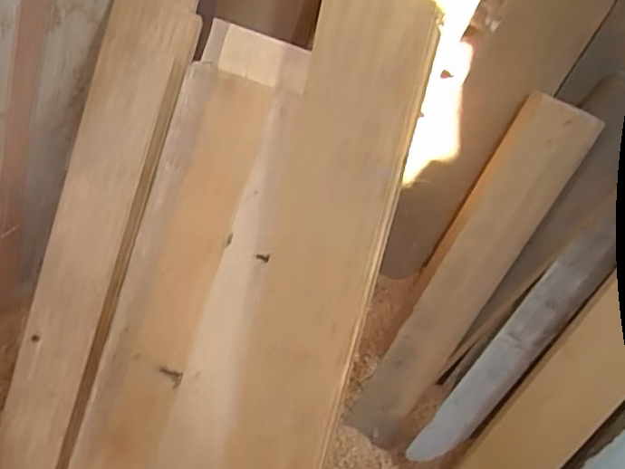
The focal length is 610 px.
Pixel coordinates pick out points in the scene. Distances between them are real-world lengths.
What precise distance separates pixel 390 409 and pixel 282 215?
464mm

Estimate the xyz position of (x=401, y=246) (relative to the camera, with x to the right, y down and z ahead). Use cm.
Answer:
(13.9, 1.9, 94.7)

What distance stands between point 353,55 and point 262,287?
10.91 inches

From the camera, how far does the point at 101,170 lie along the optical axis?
0.751 metres

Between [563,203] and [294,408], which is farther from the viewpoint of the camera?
[563,203]

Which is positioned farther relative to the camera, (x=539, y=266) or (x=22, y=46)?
(x=539, y=266)

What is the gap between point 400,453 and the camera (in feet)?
3.406

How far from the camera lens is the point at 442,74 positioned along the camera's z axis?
0.775m

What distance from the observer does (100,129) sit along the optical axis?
0.752 metres

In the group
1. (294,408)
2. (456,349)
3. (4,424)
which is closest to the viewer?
(294,408)

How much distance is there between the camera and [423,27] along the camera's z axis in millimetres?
517

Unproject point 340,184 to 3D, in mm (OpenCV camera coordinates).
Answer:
(27, -50, 601)

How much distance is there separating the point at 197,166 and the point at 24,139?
24.6cm

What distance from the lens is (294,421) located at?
64.9 centimetres

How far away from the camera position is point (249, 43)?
0.675 meters

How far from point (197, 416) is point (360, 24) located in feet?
1.556

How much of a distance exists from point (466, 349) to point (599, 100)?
0.411 m

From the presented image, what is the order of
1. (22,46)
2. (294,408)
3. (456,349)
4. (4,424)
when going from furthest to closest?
(456,349), (4,424), (22,46), (294,408)

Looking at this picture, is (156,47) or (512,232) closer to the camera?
(156,47)

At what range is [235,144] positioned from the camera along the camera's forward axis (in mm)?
675

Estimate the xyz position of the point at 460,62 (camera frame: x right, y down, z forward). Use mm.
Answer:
(190, -220, 779)

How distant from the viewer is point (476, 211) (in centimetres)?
81.9

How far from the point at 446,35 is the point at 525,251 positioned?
0.338 m
